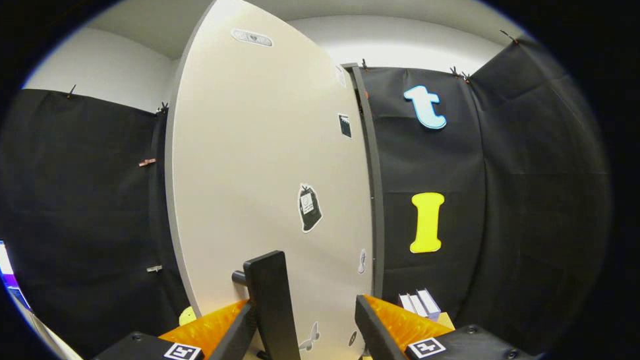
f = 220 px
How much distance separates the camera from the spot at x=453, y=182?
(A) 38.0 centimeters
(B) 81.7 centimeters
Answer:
B
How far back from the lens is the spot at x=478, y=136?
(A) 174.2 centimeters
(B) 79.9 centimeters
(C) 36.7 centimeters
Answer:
B
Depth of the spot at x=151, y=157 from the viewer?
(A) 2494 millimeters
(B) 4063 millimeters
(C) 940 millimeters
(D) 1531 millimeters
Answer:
C
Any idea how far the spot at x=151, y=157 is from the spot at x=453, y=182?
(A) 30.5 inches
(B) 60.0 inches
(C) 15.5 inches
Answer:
B
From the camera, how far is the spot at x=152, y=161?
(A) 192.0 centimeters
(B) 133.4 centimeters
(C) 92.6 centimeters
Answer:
C
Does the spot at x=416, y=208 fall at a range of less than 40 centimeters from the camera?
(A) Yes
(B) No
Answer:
B
